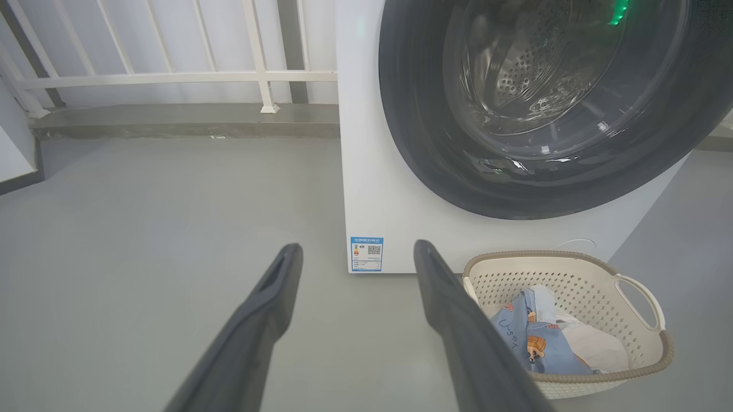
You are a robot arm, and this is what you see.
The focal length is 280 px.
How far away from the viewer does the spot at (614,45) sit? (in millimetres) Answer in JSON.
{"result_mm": 392}
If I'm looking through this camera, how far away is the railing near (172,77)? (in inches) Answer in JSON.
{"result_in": 41.6}
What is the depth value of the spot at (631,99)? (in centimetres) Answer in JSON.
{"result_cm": 38.5}
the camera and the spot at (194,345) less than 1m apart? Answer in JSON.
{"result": true}
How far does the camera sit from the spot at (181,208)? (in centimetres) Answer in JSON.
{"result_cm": 79.9}
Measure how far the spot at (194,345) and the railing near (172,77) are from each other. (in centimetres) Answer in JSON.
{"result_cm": 101.9}
